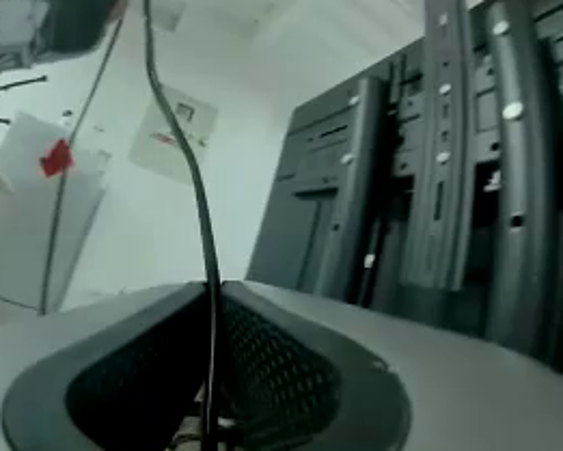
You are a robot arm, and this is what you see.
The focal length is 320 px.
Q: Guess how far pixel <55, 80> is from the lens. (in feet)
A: 5.3
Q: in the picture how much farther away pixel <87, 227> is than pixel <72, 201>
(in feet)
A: 1.2
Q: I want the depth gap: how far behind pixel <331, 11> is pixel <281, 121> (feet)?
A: 1.7
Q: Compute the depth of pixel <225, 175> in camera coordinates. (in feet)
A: 7.3
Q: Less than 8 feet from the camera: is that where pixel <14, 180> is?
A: Yes
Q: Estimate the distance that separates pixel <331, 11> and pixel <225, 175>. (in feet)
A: 4.5
